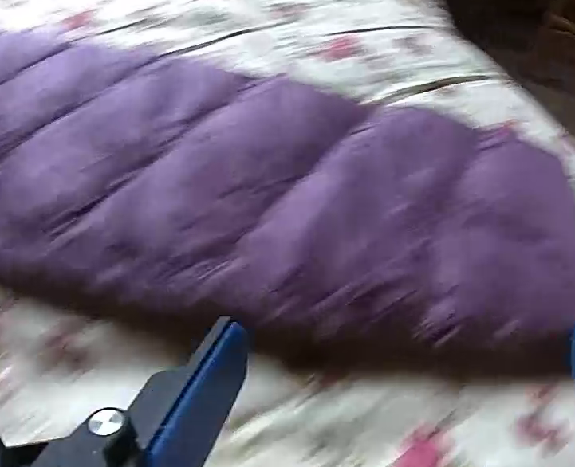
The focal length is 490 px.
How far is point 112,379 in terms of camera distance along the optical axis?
0.172 m

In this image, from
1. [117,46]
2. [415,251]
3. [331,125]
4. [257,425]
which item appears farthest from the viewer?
[117,46]

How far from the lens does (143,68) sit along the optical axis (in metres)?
0.252

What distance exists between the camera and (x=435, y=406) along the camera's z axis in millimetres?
171

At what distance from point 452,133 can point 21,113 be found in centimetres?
22.3

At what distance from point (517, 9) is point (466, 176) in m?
1.436

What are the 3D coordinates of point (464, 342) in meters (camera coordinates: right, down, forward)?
(0.066, 0.042, 0.175)

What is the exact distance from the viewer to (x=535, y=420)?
0.541 ft

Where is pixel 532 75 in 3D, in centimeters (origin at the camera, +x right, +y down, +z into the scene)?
(67.2, -44.6, 119.8)

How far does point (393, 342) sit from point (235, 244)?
0.231ft

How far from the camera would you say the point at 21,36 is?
26.5 centimetres

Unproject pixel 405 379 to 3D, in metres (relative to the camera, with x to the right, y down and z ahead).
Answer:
(0.043, 0.056, 0.177)

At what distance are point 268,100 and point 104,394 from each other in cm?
15.5

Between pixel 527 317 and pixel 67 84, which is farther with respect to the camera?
pixel 67 84

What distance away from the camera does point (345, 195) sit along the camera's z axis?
20.4 cm

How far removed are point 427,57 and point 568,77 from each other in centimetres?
113.2

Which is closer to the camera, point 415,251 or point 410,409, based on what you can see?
point 410,409

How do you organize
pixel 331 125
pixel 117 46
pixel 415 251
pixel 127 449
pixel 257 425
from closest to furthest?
pixel 127 449, pixel 257 425, pixel 415 251, pixel 331 125, pixel 117 46

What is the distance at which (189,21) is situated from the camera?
0.299 m

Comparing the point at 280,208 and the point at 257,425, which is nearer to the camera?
the point at 257,425

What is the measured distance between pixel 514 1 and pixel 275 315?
151.9 centimetres

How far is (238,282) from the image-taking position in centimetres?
18.2

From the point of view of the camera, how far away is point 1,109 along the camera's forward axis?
22.2 cm
